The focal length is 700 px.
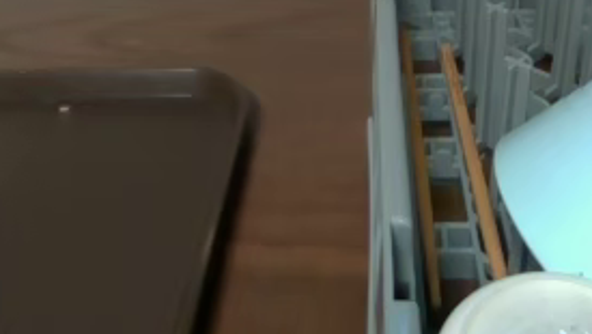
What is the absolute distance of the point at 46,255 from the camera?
350 millimetres

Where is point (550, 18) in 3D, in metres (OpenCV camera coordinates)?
(0.167, -0.097, 0.442)

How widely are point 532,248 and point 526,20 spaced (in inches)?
11.16

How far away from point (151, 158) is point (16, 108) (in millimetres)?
116

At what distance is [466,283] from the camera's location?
1.014 ft

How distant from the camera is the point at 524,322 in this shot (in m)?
0.176

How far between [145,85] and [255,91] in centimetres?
7.1

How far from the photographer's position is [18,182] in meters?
0.396

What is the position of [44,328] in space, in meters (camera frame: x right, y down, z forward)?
(-0.107, 0.068, 0.314)

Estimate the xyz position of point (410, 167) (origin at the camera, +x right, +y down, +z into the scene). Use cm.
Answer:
(3.9, 0.0, 23.9)

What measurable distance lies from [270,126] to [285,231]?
9.4cm

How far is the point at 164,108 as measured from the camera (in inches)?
17.31

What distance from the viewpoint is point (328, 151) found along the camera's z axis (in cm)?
40.1

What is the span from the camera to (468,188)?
1.152ft

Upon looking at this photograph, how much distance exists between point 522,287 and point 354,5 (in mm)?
399

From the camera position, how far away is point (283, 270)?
33.4 centimetres

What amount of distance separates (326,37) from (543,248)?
324 mm

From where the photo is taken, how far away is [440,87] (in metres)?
0.423
